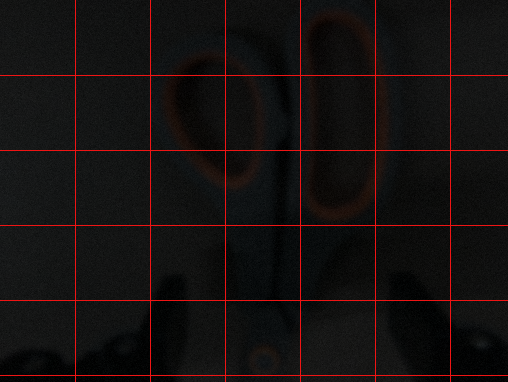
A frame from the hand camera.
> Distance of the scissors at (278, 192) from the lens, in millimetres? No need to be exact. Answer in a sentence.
The scissors at (278, 192) sit 164 mm from the camera.
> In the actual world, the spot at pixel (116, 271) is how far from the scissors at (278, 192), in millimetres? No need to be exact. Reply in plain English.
Straight-line distance, the spot at pixel (116, 271) to the scissors at (278, 192): 68 mm.
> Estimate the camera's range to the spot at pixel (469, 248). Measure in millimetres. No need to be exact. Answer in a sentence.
The depth of the spot at pixel (469, 248) is 160 mm.
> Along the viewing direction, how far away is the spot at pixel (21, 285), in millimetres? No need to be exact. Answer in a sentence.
Measured from the camera, the spot at pixel (21, 285) is 172 mm away.
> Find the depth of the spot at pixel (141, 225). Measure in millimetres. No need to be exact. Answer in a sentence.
The spot at pixel (141, 225) is at a depth of 165 mm.
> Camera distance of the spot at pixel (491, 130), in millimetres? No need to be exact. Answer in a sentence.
The spot at pixel (491, 130) has a depth from the camera of 153 mm.
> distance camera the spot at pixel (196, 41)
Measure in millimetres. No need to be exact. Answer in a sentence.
Looking through the camera, the spot at pixel (196, 41) is about 148 mm away.
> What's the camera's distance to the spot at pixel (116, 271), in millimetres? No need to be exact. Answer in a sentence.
The spot at pixel (116, 271) lies at roughly 168 mm from the camera.
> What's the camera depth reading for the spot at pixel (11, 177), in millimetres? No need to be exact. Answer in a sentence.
In camera coordinates, the spot at pixel (11, 177) has a depth of 167 mm.
